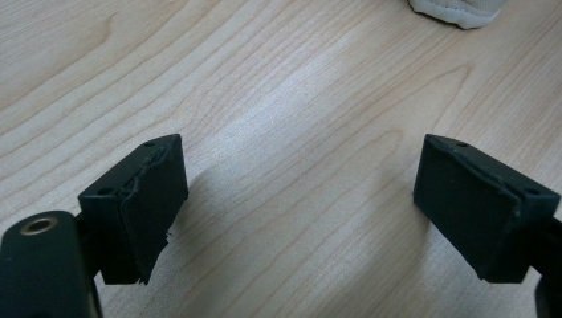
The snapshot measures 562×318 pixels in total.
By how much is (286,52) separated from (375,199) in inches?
2.89

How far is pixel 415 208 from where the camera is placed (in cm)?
9.9

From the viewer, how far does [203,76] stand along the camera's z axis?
0.121 metres

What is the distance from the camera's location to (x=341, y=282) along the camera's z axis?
3.52 inches

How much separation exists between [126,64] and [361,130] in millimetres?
103

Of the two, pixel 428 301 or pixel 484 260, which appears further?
pixel 428 301

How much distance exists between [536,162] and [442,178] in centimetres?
6.1

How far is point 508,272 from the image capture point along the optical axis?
6.0cm

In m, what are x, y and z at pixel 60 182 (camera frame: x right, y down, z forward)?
(-0.078, 0.008, 0.101)

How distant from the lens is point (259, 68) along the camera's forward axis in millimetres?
123

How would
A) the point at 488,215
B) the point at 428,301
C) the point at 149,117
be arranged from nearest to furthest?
the point at 488,215
the point at 428,301
the point at 149,117

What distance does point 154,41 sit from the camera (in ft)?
0.420

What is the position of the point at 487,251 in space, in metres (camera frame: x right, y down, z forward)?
(0.045, 0.020, 0.062)

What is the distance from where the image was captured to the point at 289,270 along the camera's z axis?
0.298ft

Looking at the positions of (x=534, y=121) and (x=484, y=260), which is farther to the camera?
(x=534, y=121)

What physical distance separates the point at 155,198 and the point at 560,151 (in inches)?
5.59

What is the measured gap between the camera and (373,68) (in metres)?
0.124

